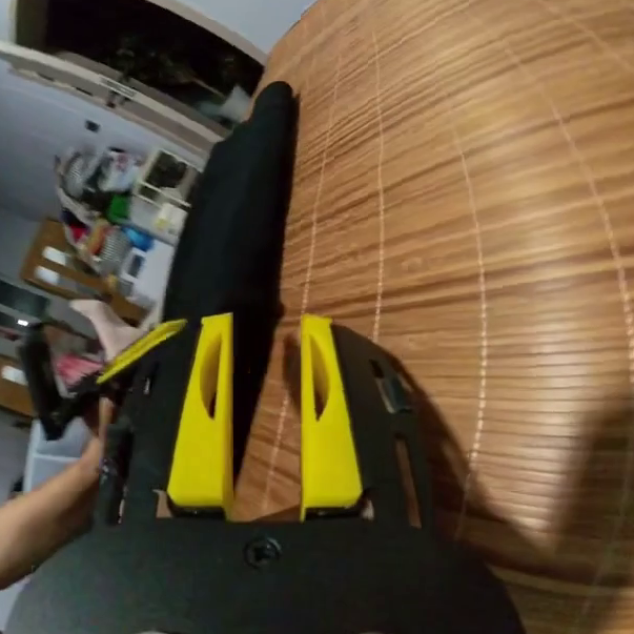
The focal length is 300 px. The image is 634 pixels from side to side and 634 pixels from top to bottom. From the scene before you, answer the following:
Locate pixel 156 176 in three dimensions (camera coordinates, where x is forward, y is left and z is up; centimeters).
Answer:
(217.1, 136.9, 126.8)

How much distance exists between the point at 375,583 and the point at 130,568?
0.04 m

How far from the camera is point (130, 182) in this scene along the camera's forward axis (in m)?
2.09

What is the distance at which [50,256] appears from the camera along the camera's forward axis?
3.21m

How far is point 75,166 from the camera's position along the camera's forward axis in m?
1.93

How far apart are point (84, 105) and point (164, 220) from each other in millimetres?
1325

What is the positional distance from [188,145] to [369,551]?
9.195 ft

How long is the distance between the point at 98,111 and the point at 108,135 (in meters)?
0.28

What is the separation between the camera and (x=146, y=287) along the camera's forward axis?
241.1cm

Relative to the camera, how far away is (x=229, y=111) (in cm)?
262.9

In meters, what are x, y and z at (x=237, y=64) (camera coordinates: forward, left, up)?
(2.562, 0.777, 2.886)

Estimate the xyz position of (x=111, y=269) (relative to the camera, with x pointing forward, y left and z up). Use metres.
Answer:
(2.335, 1.925, 0.477)

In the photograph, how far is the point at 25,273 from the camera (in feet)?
9.84

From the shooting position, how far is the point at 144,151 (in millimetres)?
2195

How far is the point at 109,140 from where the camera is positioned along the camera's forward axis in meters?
2.02

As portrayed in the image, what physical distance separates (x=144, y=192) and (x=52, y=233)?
104.10 inches

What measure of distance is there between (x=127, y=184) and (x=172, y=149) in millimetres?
510

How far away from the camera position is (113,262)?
2258 millimetres
